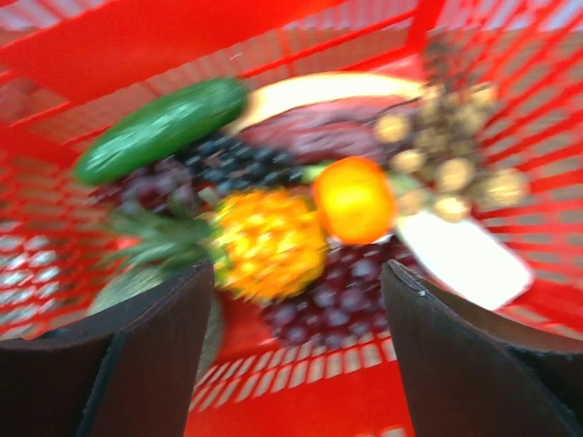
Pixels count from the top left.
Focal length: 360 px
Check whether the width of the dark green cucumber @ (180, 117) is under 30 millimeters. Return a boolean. false
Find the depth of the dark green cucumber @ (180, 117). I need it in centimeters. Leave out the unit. 29.9
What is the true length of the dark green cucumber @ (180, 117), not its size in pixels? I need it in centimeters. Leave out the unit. 16.4
